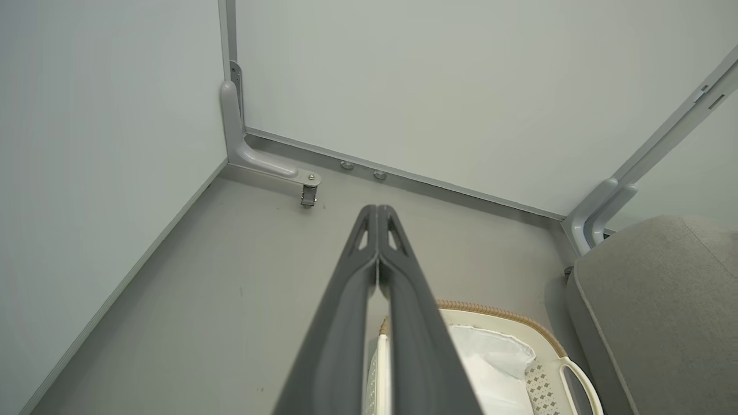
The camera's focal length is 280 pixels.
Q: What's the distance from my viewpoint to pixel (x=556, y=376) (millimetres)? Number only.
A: 405
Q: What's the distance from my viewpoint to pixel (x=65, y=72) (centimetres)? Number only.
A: 23.5
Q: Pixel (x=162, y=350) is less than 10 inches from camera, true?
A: nope
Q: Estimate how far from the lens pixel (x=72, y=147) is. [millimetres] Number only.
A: 264
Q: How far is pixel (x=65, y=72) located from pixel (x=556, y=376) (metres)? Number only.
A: 0.691
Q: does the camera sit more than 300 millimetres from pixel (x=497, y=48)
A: yep
